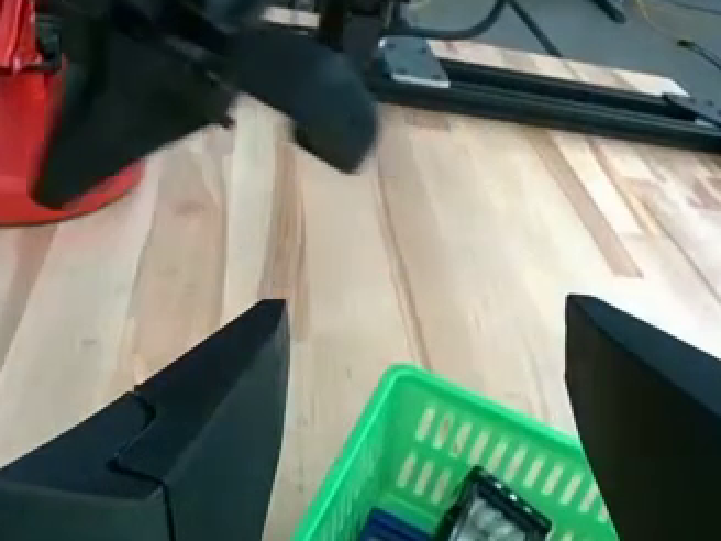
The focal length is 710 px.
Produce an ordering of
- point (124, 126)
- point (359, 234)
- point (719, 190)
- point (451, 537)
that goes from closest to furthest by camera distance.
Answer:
point (451, 537) < point (124, 126) < point (359, 234) < point (719, 190)

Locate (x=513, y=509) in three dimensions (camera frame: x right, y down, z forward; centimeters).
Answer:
(5.3, 8.2, 25.2)

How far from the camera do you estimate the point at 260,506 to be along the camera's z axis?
0.092m

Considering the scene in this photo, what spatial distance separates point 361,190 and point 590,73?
15.41 inches

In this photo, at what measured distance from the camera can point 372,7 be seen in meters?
0.534

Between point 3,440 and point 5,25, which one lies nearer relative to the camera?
point 3,440

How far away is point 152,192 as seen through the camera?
417 mm

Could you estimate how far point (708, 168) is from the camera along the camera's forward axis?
2.033ft

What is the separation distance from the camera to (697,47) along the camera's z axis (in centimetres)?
380.0

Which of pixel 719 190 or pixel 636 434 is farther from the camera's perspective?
pixel 719 190

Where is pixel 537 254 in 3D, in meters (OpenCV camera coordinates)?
(0.112, -0.011, 0.451)

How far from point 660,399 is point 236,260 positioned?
323 mm

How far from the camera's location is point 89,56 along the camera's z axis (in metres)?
0.261

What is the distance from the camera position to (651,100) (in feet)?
2.217

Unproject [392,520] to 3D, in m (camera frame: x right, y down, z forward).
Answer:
(0.012, 0.089, 0.266)

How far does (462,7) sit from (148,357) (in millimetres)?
3248

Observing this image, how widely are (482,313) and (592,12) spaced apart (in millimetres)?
3968

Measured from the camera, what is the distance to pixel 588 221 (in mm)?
498

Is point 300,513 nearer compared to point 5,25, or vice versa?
point 300,513

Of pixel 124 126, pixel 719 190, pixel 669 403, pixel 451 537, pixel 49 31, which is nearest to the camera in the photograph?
pixel 669 403

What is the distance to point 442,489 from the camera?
10.84 inches

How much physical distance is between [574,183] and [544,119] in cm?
9.3

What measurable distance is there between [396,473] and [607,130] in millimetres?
447
